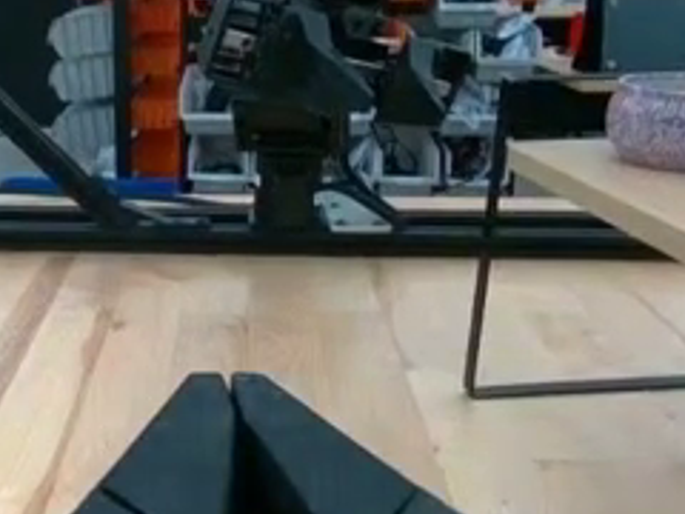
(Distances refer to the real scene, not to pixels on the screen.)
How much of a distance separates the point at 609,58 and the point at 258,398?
7.837 ft

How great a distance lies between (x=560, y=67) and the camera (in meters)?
2.490

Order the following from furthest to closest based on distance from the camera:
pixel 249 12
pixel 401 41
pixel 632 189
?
pixel 401 41, pixel 249 12, pixel 632 189

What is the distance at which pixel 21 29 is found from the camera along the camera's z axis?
4.514 metres

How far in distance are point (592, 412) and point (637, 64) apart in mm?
1990

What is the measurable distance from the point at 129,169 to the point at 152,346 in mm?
2519

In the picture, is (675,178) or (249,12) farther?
(249,12)

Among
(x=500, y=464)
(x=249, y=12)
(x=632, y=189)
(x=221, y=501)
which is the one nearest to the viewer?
(x=221, y=501)

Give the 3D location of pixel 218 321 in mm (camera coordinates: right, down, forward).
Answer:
(-87, 45, 636)

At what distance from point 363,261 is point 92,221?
228 millimetres

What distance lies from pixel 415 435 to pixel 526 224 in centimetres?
37.8

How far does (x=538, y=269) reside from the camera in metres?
0.780

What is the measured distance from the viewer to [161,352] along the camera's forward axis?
0.583 metres

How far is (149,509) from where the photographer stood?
0.069 m

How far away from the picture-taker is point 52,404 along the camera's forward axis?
1.657 ft

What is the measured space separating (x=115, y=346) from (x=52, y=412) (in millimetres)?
94

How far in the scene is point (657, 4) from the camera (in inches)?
92.49

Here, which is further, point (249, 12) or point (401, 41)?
point (401, 41)

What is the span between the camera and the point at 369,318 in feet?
2.161

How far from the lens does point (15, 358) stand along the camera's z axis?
1.831 ft

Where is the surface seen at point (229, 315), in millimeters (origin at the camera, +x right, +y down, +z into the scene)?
(-81, 41, 649)

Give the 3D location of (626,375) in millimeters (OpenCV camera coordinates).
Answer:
(161, 70, 595)

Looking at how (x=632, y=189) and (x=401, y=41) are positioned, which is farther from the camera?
(x=401, y=41)
